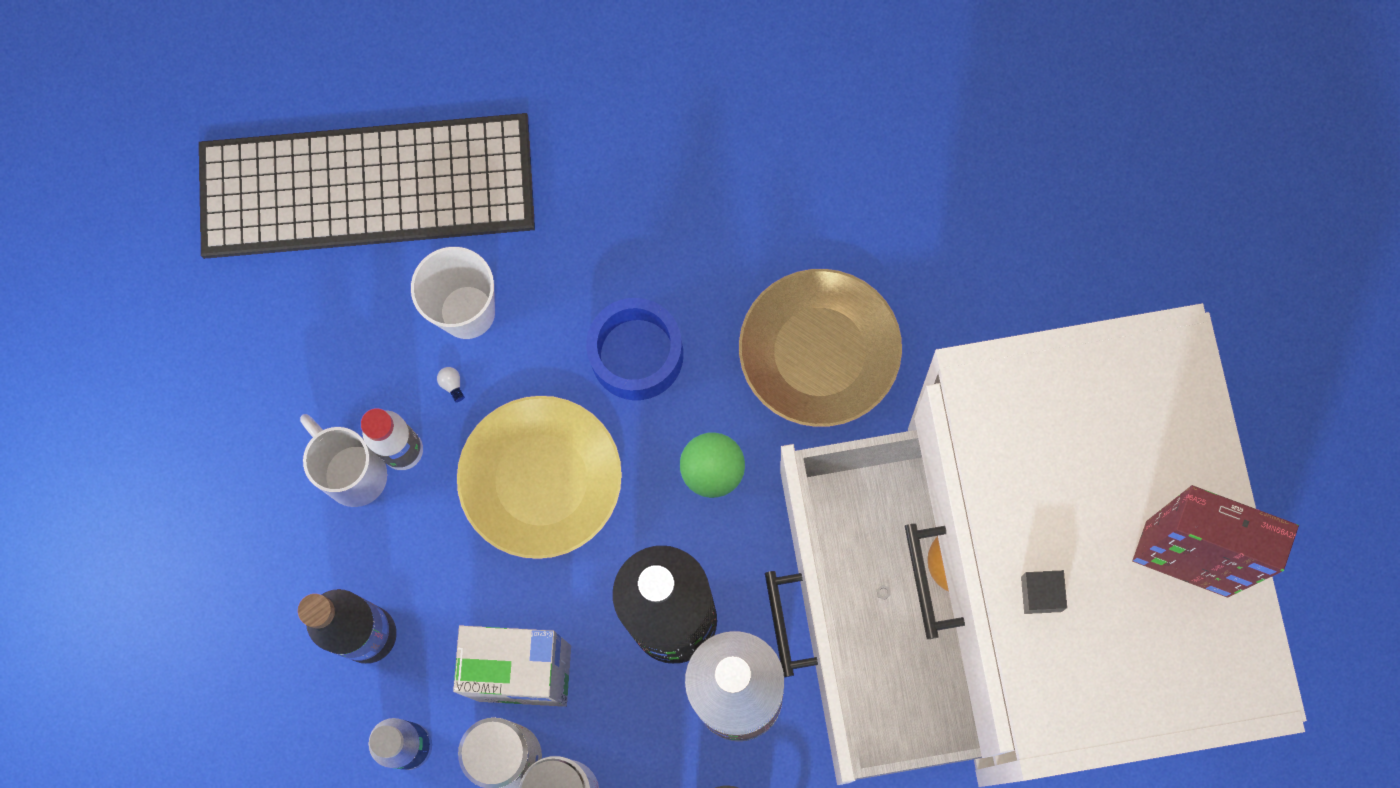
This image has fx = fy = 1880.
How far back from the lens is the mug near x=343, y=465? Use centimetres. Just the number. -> 196
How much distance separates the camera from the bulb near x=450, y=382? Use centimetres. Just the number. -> 196
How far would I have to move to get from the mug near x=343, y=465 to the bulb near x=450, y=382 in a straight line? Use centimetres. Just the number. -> 14
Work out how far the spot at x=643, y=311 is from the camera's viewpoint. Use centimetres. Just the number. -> 195
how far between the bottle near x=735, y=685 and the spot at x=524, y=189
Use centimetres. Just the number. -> 66
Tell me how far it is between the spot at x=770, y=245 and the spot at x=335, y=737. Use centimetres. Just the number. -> 68
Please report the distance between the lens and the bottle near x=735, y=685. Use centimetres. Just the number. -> 159
